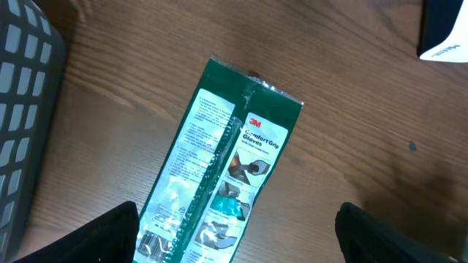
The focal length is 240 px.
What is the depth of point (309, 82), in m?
0.325
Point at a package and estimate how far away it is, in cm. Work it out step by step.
Pixel: (238, 123)
Endpoints: (166, 157), (257, 197)
Span in pixels = sqrt((257 - 166)^2 + (197 - 157)^2) = 99 px
Physical span: about 12.9 cm
Depth = focal length * physical span / span in pixels = 240 * 12.9 / 99 = 31.3 cm
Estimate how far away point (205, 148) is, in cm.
30.6
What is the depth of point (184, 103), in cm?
31.4
